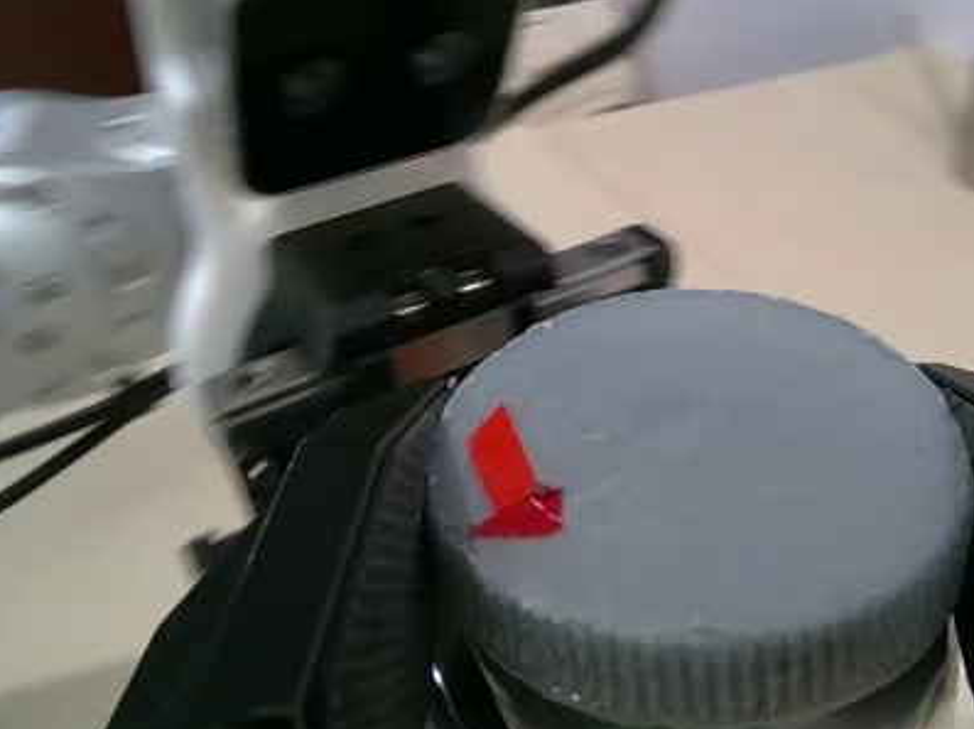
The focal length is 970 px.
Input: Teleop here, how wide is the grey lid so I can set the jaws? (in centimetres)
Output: 4.4
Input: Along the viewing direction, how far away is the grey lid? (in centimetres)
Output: 7.4
